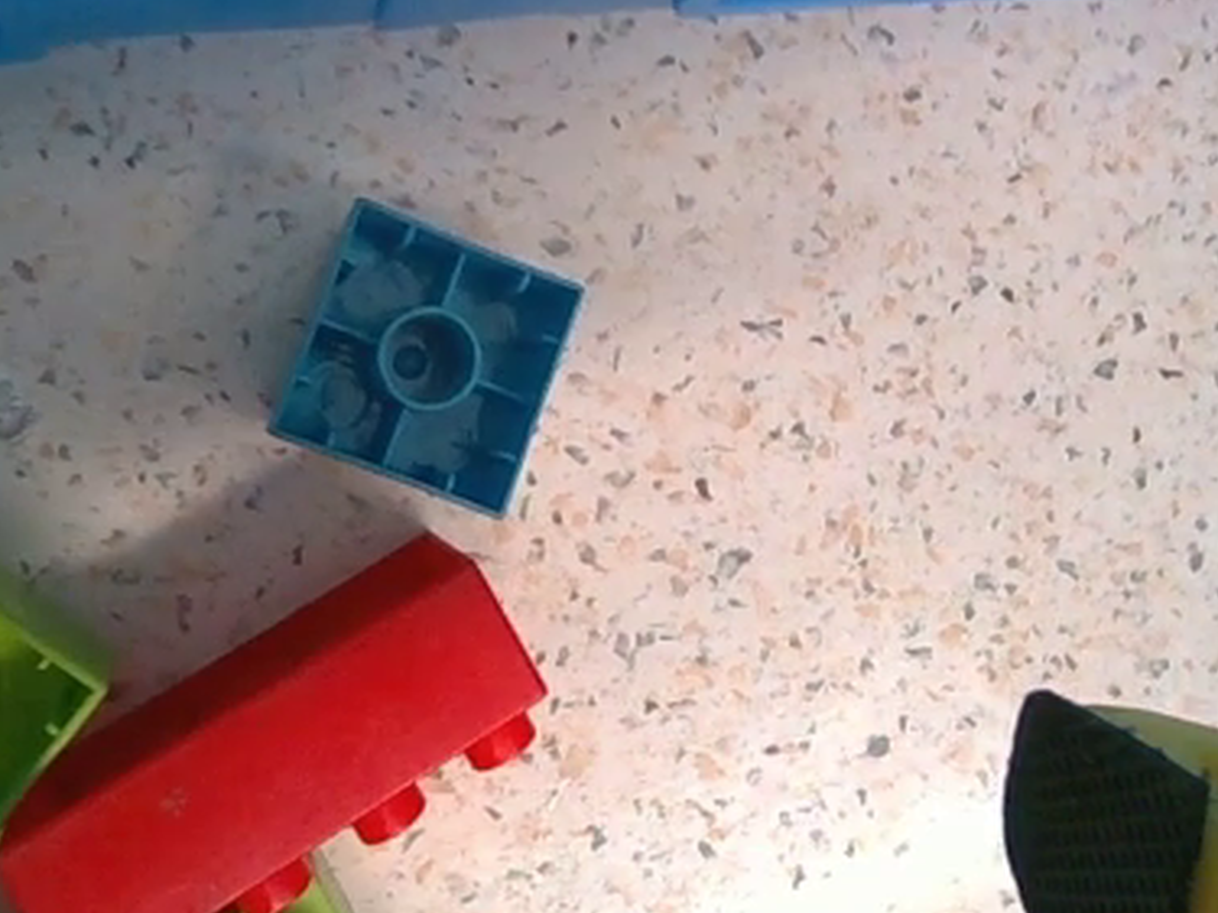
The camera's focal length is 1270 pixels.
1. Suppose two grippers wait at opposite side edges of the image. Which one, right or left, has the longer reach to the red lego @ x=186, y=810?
right
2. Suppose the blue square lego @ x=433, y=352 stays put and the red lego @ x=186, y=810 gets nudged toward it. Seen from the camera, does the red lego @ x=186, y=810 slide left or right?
right
